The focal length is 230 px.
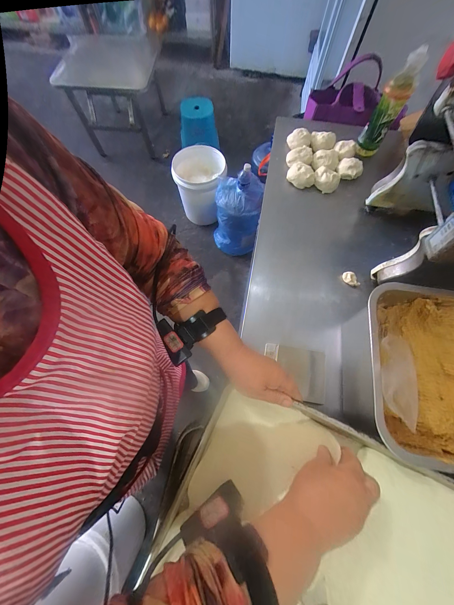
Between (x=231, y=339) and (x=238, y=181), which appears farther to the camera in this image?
(x=238, y=181)

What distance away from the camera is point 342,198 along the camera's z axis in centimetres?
66.1

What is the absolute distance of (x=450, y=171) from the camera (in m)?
0.51

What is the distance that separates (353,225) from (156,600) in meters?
0.74

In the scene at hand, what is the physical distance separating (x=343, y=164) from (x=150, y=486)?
1.49 metres

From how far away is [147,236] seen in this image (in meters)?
0.29

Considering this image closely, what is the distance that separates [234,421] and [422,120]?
0.68m

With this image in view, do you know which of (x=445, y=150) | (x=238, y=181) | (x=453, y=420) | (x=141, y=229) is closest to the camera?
(x=141, y=229)

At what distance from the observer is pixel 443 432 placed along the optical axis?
1.138ft

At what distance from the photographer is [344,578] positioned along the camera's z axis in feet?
0.93

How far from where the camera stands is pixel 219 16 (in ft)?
4.76

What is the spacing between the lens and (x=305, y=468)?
0.27 m

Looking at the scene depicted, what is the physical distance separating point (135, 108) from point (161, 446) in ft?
6.11

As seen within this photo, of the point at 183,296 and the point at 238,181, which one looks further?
the point at 238,181

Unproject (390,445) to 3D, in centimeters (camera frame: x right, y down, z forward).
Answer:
(22.0, 19.1, 30.5)

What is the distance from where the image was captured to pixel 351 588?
0.28 m

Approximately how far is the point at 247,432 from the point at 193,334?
0.17 metres

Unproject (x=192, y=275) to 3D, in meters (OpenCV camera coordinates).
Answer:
(-0.050, -0.039, 0.325)

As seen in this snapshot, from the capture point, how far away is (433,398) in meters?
0.37

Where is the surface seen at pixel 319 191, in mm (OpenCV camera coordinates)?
(265, -320, 652)

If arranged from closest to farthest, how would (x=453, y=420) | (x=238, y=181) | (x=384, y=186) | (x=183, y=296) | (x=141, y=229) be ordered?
(x=141, y=229) < (x=183, y=296) < (x=453, y=420) < (x=384, y=186) < (x=238, y=181)

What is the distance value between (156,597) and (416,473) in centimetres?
35.6
